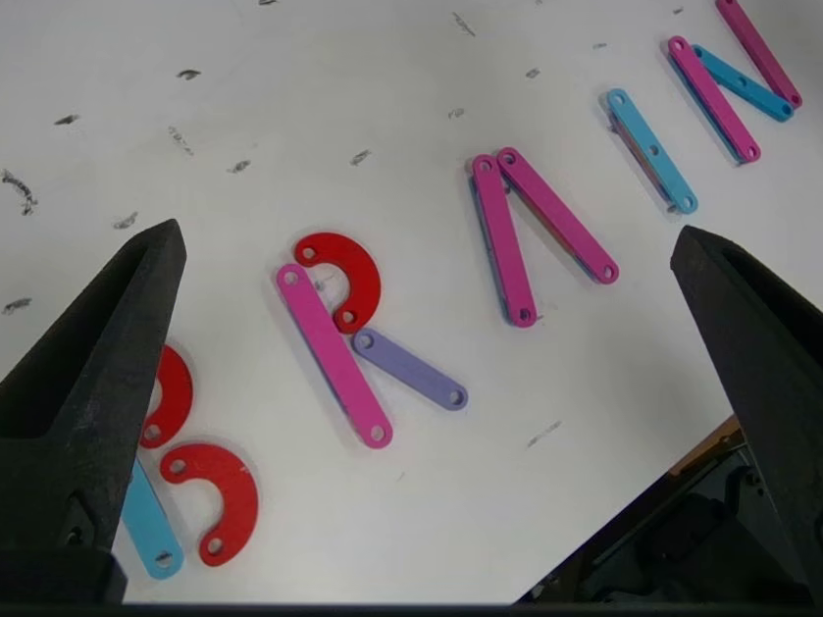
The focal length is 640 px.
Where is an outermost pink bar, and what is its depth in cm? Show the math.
Position in the image: (488, 179)
Endpoints: (481, 155), (524, 327)
Apparent size = sqrt((524 - 481)^2 + (327 - 155)^2) = 177 px
Real size ≈ 13.1 cm
Depth = focal length * real size / apparent size = 640 * 13.1 / 177 = 47.4 cm
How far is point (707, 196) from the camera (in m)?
0.534
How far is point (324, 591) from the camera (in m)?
0.376
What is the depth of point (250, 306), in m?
0.409
